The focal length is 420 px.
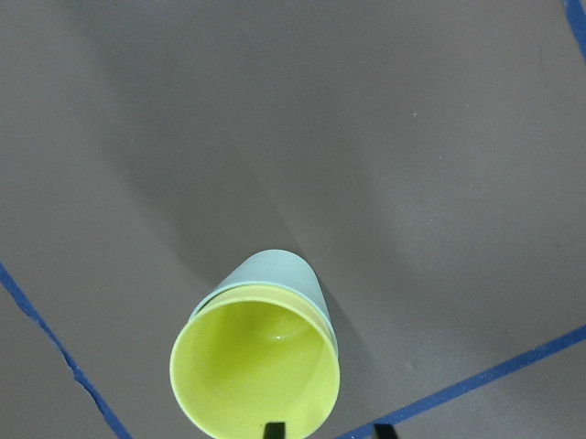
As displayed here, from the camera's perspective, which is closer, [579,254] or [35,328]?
[579,254]

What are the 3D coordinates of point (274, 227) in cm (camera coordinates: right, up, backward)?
(-1.3, -0.6, -28.3)

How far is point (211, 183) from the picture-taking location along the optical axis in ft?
0.914

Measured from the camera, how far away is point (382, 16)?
0.250m

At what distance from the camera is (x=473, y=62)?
0.253m

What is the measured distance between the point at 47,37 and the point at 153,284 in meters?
0.173

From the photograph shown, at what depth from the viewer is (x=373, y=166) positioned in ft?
0.887

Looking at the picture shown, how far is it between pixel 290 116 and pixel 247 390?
16.2cm

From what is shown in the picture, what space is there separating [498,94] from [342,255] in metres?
0.139

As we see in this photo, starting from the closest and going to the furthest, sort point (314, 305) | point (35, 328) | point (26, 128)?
point (314, 305) → point (26, 128) → point (35, 328)

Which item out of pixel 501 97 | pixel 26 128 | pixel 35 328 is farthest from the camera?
pixel 35 328

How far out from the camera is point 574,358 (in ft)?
0.959

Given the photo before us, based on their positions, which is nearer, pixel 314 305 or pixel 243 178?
pixel 314 305

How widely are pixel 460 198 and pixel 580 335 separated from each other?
0.131 metres

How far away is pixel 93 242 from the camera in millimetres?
293

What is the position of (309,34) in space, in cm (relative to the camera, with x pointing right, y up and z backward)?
(1.0, 11.1, -25.5)

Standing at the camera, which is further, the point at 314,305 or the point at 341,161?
the point at 341,161

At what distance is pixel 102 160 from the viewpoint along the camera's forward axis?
0.917ft

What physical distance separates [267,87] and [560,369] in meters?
0.279

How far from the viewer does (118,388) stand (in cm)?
32.0

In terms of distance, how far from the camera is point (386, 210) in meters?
0.276

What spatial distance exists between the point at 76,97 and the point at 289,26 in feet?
0.470

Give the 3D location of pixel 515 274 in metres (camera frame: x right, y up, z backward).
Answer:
(0.148, -0.038, -0.282)
